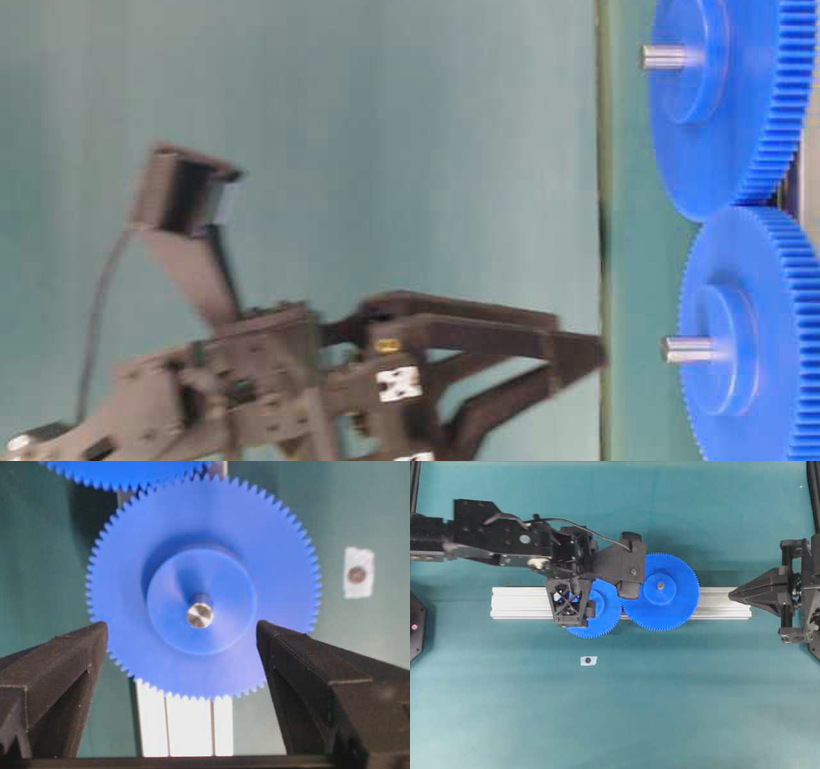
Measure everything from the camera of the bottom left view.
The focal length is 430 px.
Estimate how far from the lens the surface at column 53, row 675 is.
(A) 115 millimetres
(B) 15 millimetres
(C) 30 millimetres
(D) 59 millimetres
A
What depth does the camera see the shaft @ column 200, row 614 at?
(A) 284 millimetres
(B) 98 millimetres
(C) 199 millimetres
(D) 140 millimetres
C
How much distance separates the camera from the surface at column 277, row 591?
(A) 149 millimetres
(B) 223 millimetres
B
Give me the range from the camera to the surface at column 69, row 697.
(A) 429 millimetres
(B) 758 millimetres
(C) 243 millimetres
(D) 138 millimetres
D
